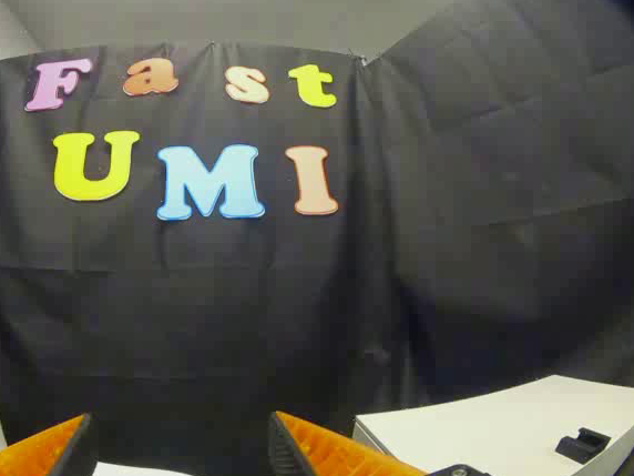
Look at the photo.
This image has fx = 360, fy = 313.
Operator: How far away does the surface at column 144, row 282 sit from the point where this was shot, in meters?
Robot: 1.04
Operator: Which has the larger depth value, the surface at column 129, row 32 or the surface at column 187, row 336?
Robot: surface at column 129, row 32
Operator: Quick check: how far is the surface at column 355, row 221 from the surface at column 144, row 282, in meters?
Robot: 0.79
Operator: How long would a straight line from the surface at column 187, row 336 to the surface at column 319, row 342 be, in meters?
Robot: 0.46
